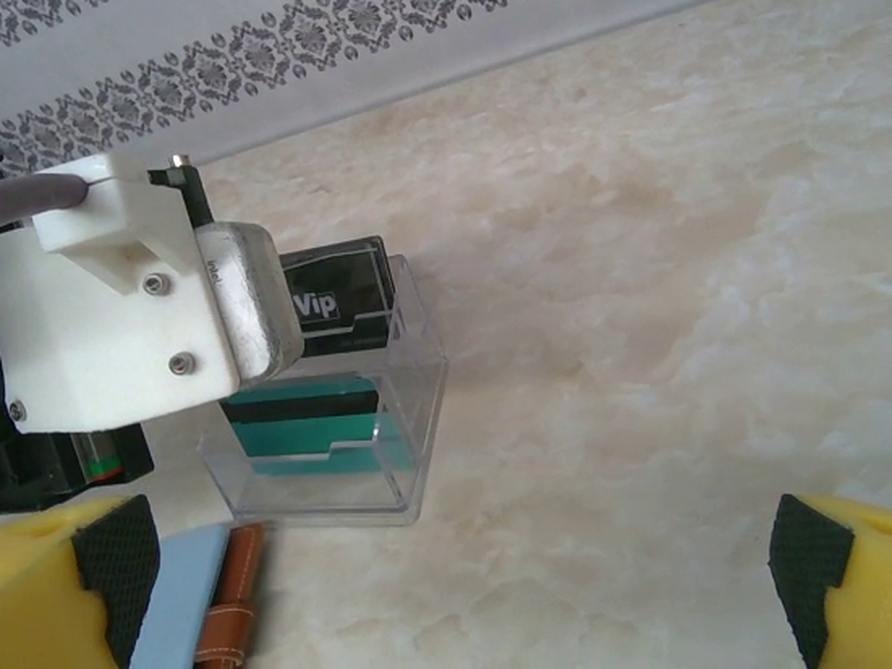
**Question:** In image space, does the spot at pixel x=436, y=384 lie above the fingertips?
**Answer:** yes

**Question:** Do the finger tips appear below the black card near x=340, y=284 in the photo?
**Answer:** yes

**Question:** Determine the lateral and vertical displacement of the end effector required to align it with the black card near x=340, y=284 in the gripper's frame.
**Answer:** 6.3 centimetres to the left, 7.1 centimetres down

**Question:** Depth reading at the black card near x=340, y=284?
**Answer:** 33.4 centimetres

